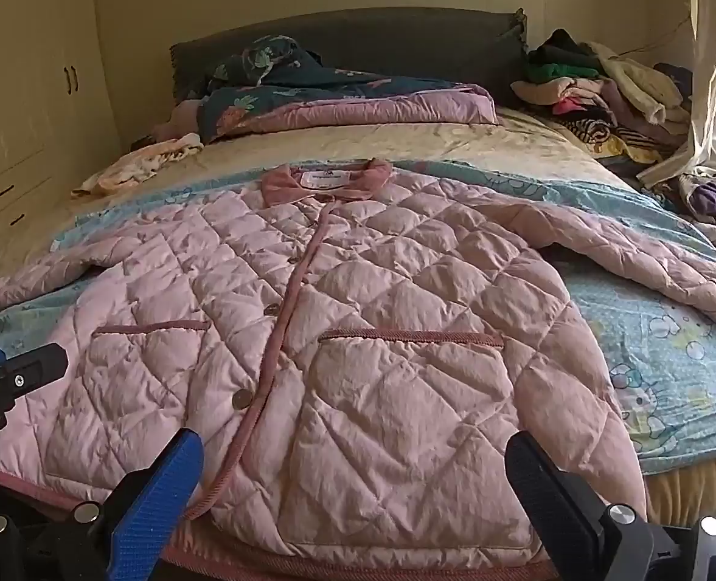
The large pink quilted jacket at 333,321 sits 30.1 cm from the camera.
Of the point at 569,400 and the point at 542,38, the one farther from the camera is the point at 542,38.
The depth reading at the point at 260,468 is 20.0 cm.
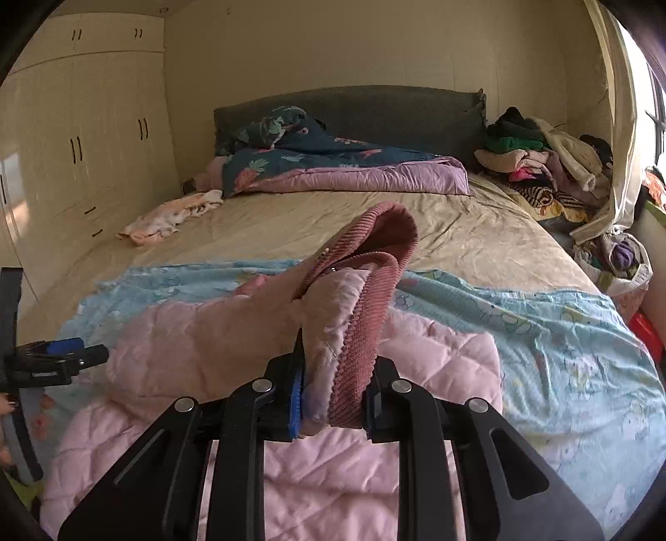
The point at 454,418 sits 6.4 cm from the camera.
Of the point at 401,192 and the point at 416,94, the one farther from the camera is the point at 416,94.
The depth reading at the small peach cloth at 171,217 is 92.9 cm.
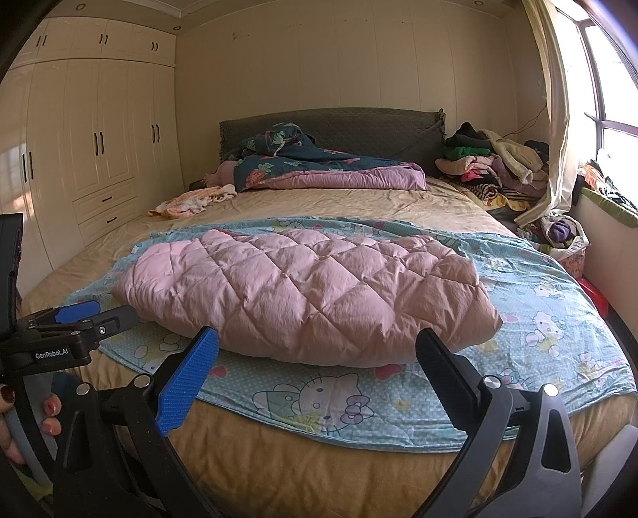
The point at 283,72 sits 192.9 cm from the camera.
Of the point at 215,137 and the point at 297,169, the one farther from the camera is the point at 215,137.
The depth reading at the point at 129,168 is 176.6 cm.
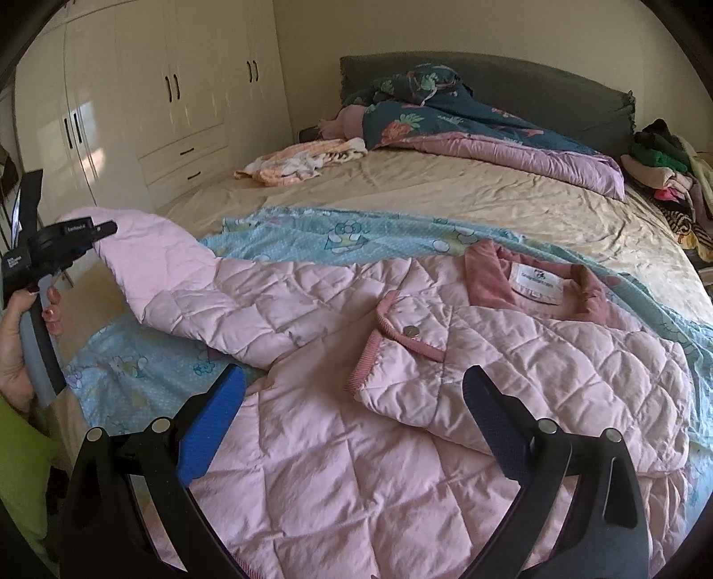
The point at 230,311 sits 29.1 cm from the camera.
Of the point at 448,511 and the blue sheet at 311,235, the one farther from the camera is the blue sheet at 311,235.
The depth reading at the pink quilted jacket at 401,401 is 20.2 cm.
